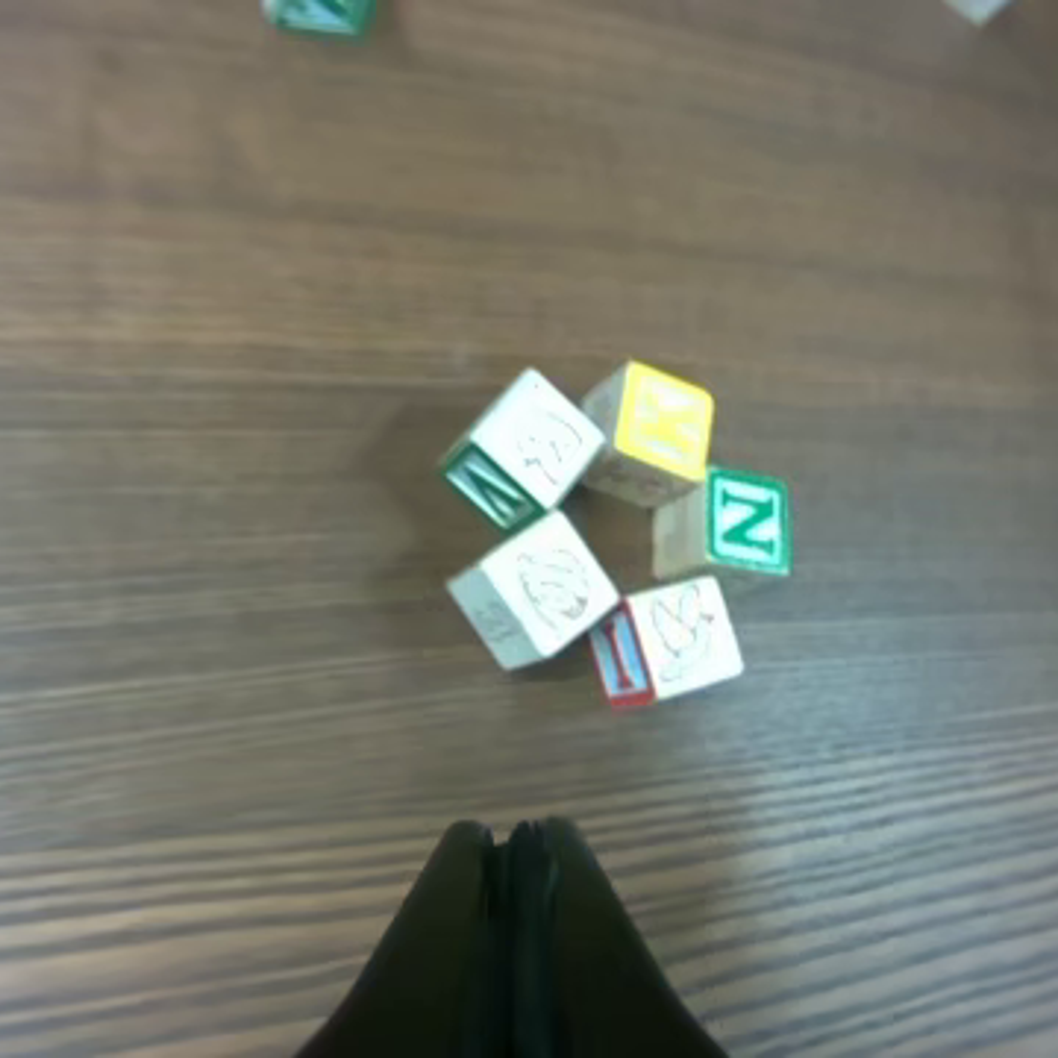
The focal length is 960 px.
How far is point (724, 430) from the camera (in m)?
0.327
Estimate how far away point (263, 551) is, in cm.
25.5
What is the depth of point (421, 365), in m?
0.287
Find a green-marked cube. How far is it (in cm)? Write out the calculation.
Pixel: (724, 527)
Edge pixels: (655, 522), (790, 531)
Apparent span = sqrt((790 - 655)^2 + (531 - 522)^2) = 135 px
True span: about 4.0 cm
Depth = focal length * true span / apparent span = 960 * 4.0 / 135 = 28.4 cm
